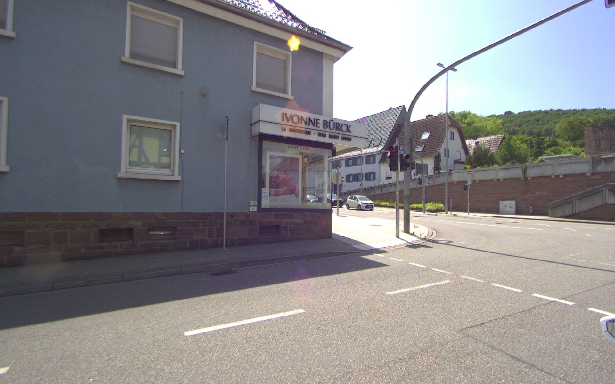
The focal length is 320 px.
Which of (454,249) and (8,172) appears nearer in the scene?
(8,172)

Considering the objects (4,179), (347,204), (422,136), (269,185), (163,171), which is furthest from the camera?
(422,136)

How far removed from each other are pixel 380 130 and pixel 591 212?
3493 centimetres

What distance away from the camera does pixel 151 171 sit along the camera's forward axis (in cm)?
807

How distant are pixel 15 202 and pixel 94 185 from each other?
1403mm

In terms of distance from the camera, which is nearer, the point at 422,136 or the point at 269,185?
the point at 269,185

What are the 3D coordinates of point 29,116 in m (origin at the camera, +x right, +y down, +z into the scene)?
(-5.97, -1.60, 6.71)

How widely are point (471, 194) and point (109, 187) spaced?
118 feet

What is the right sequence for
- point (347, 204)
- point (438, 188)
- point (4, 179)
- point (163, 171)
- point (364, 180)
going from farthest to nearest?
point (364, 180), point (438, 188), point (347, 204), point (163, 171), point (4, 179)

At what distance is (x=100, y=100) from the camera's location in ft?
24.2

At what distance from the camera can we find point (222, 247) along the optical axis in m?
8.43

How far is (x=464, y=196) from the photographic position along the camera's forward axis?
1417 inches

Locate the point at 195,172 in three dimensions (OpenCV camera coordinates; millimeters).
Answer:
(-3083, -559, 8531)

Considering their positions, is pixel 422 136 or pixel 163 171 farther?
pixel 422 136

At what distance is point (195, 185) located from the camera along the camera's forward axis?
852 centimetres

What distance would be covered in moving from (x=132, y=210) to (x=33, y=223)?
1.85 m

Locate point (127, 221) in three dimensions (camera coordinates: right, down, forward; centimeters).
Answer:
(-441, 63, 761)

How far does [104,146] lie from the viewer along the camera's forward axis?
7425 mm

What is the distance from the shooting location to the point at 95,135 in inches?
289

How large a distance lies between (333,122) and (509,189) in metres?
29.2

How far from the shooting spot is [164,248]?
801 cm

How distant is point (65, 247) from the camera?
697 centimetres

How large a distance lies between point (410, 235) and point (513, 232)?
4.58 metres
